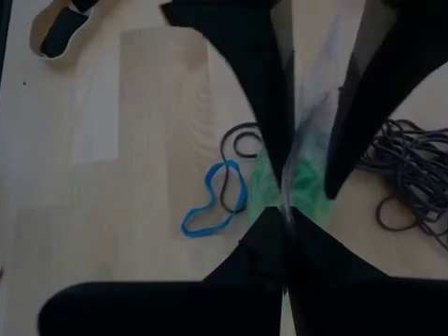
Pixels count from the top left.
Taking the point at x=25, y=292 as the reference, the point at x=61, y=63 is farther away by six centimetres.
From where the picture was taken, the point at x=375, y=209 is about twenty-three centimetres away.
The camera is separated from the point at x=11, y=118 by thirty centimetres.
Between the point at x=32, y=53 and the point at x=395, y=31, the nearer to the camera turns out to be the point at x=395, y=31.
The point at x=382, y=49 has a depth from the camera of seven centimetres.
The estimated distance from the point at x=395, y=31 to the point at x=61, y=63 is thirty-one centimetres.
